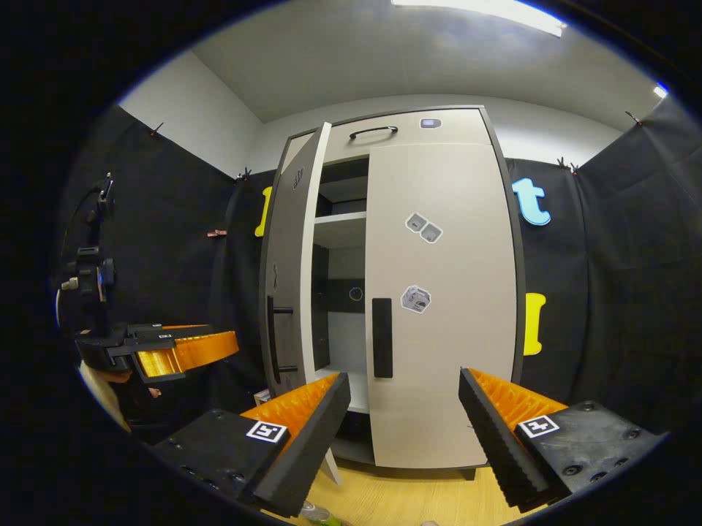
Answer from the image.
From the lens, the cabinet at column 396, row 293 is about 0.34 m away.
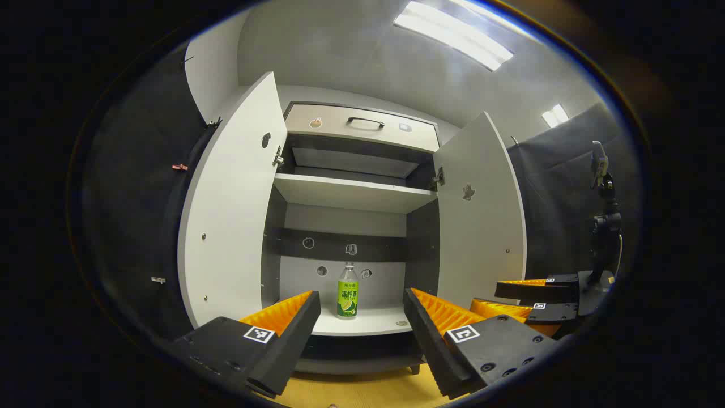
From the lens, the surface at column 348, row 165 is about 0.70 m away.
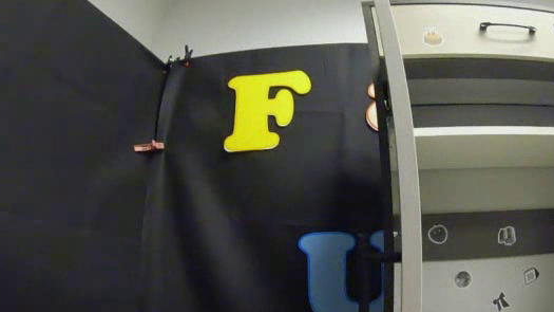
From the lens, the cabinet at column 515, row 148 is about 0.53 m away.
